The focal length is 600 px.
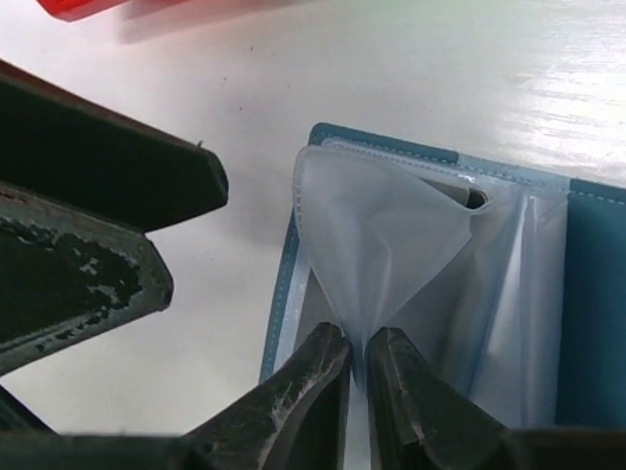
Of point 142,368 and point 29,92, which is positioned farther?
point 142,368

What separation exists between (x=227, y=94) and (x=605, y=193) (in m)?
0.151

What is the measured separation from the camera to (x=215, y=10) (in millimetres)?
248

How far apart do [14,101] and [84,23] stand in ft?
0.600

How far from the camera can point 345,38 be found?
201 millimetres

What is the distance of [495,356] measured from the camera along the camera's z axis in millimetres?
147

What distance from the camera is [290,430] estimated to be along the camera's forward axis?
80mm

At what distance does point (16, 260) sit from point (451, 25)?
13.1cm

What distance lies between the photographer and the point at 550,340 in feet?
0.476

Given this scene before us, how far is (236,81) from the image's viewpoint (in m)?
0.238

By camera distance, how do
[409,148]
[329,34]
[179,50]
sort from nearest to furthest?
[409,148] < [329,34] < [179,50]

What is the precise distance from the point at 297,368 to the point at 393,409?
2.5 cm

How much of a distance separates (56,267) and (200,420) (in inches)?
6.46

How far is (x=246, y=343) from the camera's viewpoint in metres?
0.232

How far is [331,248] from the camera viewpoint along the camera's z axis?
0.155m

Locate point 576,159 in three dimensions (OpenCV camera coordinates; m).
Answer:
(0.067, -0.019, 0.148)

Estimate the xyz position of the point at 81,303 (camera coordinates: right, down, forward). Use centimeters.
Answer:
(-4.0, 1.2, 10.7)

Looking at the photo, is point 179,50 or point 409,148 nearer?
point 409,148

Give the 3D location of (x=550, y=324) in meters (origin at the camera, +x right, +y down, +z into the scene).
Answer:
(0.060, 0.022, 0.145)

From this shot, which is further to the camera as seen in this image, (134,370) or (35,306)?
(134,370)

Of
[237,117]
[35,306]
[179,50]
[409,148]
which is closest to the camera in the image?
[35,306]

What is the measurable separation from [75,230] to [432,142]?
10.8cm

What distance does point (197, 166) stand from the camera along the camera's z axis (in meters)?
0.159
